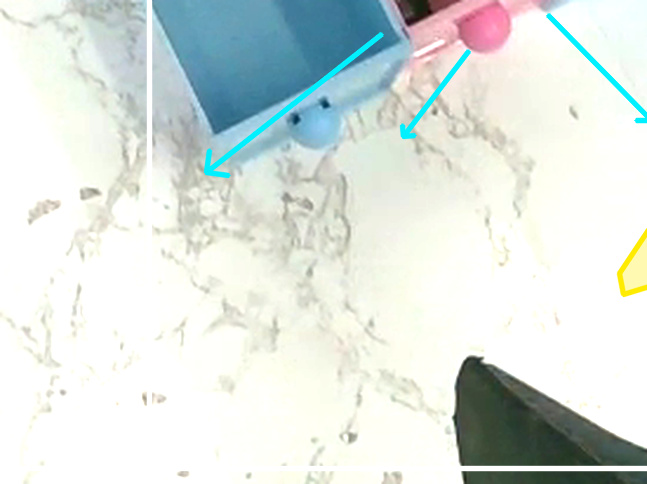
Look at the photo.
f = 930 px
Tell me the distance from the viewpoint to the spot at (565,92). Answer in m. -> 0.400
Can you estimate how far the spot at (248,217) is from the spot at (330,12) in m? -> 0.091
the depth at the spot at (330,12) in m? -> 0.389
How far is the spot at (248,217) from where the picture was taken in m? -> 0.386
